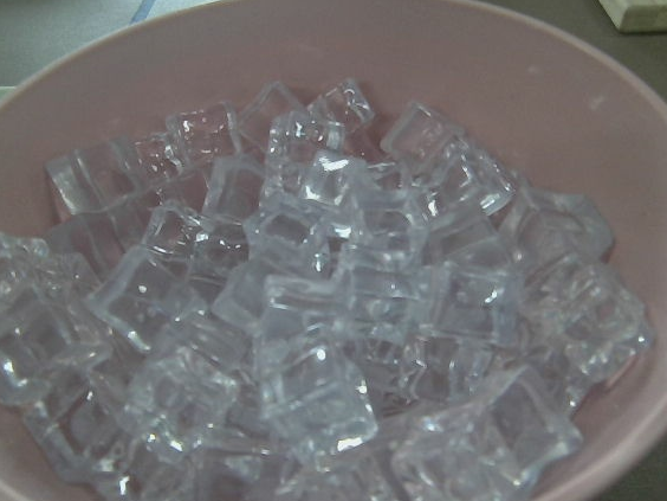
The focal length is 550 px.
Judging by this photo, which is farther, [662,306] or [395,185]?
[395,185]

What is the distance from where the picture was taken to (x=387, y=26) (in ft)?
0.680

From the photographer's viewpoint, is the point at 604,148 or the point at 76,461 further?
the point at 604,148

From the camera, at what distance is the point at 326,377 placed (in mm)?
132

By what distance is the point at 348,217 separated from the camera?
175 mm

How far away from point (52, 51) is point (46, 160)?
0.263m

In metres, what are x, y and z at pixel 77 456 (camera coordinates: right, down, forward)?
(-0.062, 0.050, 0.130)

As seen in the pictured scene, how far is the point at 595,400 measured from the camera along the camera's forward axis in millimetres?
135

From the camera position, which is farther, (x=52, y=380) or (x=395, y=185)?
(x=395, y=185)

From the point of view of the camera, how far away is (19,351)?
0.135m

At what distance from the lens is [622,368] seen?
5.26 inches

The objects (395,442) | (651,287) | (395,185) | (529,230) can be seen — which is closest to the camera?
(395,442)

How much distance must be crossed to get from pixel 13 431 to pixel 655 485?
0.624 feet

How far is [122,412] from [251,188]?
0.099m

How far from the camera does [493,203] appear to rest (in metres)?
0.179

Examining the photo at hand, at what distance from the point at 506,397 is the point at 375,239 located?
0.061 m

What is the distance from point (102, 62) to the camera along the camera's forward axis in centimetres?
19.3

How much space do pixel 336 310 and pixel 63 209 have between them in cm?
10.1

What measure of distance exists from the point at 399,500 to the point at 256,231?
95mm

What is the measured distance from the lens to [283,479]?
0.121 meters

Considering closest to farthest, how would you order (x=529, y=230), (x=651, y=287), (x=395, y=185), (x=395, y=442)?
1. (x=395, y=442)
2. (x=651, y=287)
3. (x=529, y=230)
4. (x=395, y=185)

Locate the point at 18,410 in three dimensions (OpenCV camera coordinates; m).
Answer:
(-0.078, 0.039, 0.132)

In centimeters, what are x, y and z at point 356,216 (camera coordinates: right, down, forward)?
(0.7, -1.1, 17.3)
